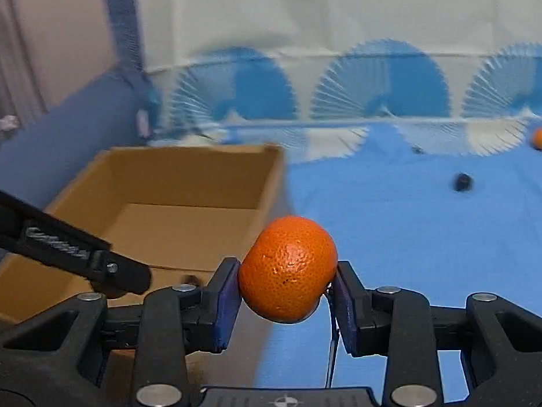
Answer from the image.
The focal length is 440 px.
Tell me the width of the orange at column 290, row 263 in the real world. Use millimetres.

25

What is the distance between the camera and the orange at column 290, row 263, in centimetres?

12.2

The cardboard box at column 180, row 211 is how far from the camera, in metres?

0.629

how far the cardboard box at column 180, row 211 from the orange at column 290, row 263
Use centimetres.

53.3

